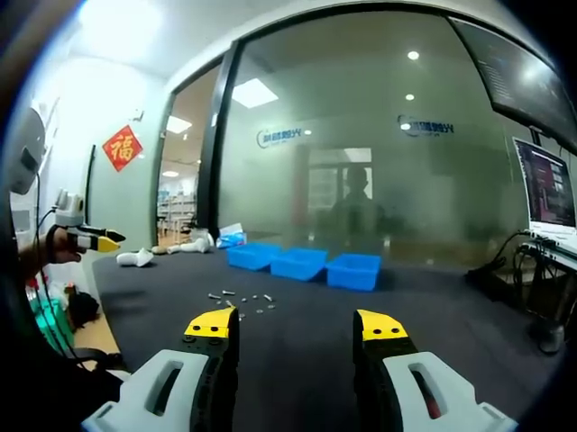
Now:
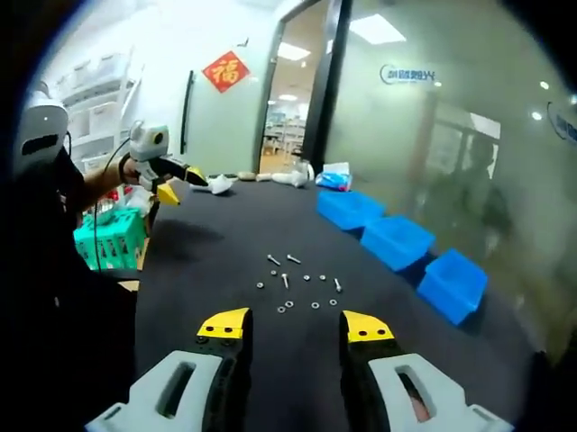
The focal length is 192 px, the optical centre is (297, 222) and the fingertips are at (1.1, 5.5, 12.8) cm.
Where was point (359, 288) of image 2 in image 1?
[286, 296]
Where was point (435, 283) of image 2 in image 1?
[338, 272]
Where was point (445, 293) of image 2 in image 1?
[351, 276]
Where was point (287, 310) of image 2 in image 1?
[242, 318]
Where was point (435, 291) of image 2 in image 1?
[341, 277]
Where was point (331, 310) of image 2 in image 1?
[272, 311]
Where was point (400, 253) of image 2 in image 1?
[305, 267]
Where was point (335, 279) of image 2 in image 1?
[265, 295]
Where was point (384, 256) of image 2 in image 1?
[293, 275]
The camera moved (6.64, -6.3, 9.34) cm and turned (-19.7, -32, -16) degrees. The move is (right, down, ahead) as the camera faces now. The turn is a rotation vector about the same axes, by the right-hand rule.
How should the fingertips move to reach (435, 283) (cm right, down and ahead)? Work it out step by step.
Match in image 1: (338, 272)
Lens distortion: too large to triangulate
Depth by eye: about 23.9 cm
Right of the camera: about 22.5 cm
Down from the camera: about 10.1 cm
From the fingertips = (right, down, depth) - fingertips = (22.5, 10.1, 23.9) - (1.1, 5.5, 12.8) = (21.4, 4.6, 11.1) cm
Is that point where the fingertips would close? no
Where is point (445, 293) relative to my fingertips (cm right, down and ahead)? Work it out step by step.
Match in image 1: (351, 276)
Lens distortion: too large to triangulate
Depth by eye: about 22.0 cm
Right of the camera: about 23.6 cm
Down from the camera: about 11.5 cm
From the fingertips = (right, down, depth) - fingertips = (23.6, 11.5, 22.0) - (1.1, 5.5, 12.8) = (22.5, 6.0, 9.2) cm
Is that point where the fingertips would close? no
